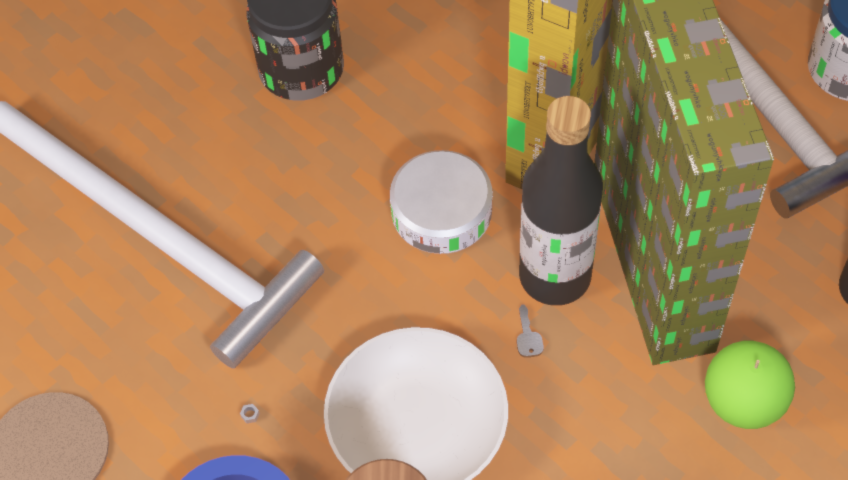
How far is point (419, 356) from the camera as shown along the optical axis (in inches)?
48.71

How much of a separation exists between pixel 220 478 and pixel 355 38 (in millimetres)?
440

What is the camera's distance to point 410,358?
4.059ft

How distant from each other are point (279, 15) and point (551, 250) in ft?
1.016

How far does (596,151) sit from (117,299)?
415 mm

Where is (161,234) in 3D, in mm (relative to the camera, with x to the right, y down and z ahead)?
(-217, -5, 1286)

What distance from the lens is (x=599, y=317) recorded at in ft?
4.140

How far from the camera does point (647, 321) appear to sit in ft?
4.015

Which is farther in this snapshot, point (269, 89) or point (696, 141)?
point (269, 89)

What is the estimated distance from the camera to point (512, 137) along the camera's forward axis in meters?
1.264

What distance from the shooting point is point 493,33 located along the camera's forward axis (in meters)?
1.409

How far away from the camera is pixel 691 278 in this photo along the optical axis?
3.672ft

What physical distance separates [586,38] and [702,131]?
17.3 centimetres

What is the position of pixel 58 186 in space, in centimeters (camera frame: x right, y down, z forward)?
(-31.5, -4.6, 134.2)

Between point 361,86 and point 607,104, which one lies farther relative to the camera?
point 361,86

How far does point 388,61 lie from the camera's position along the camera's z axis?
1397 millimetres

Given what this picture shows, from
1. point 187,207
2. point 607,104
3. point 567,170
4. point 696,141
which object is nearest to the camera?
point 696,141
